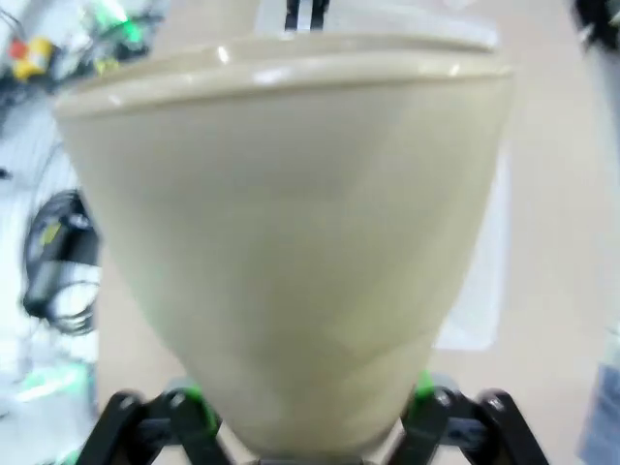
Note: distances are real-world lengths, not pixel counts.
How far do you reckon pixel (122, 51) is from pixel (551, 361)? 30.7 in
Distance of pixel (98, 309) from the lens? 13.0 in
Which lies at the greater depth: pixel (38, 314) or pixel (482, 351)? Pixel (38, 314)
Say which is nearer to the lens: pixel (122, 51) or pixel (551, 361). Pixel (551, 361)
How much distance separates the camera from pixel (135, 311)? 12.9 in
